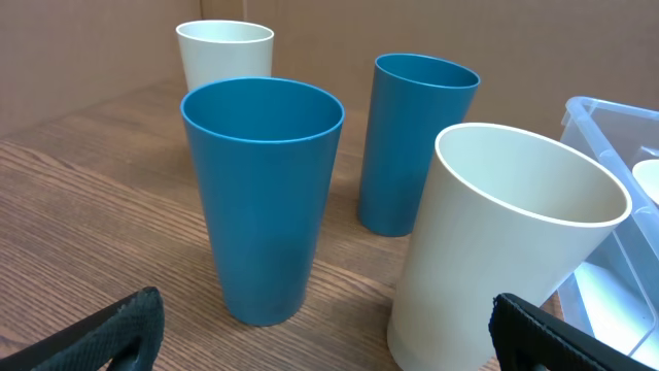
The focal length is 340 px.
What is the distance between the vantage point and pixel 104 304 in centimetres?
25.7

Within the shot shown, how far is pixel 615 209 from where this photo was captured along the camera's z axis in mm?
151

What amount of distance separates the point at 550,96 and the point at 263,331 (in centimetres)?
51.5

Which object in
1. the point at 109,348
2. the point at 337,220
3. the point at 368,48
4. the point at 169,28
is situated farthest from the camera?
the point at 169,28

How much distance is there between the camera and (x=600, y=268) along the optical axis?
0.347 meters

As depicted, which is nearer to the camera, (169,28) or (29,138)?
(29,138)

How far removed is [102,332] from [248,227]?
116 millimetres

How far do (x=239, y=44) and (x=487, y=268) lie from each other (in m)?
0.275

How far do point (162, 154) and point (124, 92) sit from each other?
0.219 meters

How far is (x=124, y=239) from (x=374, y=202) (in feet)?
0.793

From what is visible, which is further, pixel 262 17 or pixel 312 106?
pixel 262 17

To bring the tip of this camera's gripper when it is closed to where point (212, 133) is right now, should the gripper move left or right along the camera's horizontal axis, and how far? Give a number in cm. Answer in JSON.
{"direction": "left", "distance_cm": 5.4}

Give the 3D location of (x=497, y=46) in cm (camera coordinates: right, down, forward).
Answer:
(24.6, -20.7, 49.0)

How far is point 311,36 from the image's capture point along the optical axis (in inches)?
23.07

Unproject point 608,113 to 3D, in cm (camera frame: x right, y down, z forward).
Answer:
(30.6, -8.1, 36.5)

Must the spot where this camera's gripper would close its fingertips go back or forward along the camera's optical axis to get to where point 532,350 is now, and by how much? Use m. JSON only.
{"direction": "back", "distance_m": 0.018}

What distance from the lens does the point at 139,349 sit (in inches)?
3.26

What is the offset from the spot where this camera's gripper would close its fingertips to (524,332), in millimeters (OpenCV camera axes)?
(48, 1, -15)

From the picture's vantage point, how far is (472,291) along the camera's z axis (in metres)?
0.165

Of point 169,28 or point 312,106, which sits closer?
point 312,106

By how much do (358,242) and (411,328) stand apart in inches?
5.44

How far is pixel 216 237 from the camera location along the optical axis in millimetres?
203

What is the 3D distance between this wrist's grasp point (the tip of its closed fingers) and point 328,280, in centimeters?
21.1

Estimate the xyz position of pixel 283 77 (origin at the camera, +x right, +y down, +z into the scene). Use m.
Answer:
(-0.092, -0.211, 0.649)

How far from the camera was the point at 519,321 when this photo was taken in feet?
0.269

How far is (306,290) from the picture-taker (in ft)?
0.949

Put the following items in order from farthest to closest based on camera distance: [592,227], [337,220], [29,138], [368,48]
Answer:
[368,48]
[29,138]
[337,220]
[592,227]
